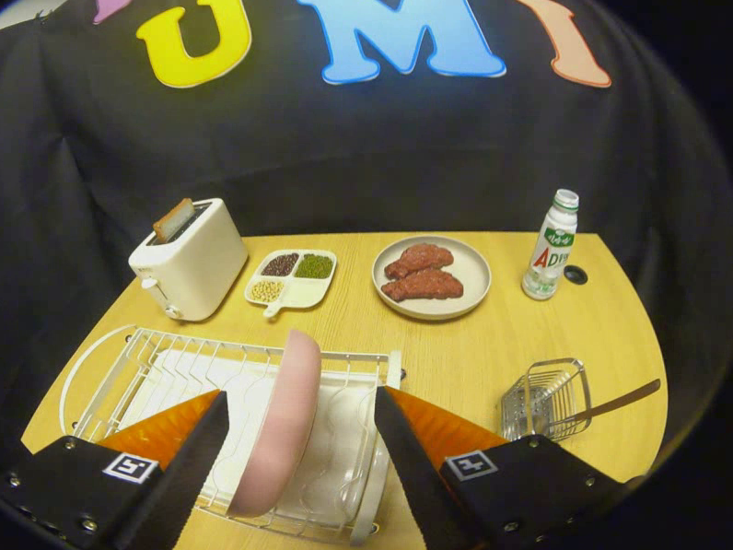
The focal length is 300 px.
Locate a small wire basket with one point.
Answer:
(545,400)

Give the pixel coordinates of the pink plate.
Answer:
(285, 425)

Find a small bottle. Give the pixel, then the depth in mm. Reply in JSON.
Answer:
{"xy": [551, 245], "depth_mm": 375}

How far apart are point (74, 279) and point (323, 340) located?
34.80 inches

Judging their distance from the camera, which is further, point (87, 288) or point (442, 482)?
point (87, 288)

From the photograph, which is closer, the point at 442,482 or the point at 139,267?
the point at 442,482

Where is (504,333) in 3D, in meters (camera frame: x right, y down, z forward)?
(0.206, 0.096, 0.405)

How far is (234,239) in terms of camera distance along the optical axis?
56.4cm

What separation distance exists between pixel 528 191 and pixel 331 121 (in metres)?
0.448

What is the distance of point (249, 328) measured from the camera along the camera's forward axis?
1.524 feet

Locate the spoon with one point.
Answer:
(616, 403)

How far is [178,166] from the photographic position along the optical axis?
58.7 cm

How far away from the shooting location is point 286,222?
0.689 metres

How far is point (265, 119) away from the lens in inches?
20.41

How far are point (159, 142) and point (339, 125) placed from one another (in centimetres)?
44.4

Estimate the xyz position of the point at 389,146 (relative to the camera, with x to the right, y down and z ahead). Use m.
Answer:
(0.055, -0.292, 0.552)

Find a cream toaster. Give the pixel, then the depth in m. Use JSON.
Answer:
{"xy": [188, 259], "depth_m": 0.422}

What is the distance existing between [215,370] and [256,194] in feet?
1.514

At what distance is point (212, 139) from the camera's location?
1.786 ft

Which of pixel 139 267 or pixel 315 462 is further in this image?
pixel 139 267

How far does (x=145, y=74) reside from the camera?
1.320 ft

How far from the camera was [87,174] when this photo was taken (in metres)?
0.582

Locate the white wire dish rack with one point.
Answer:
(169, 374)
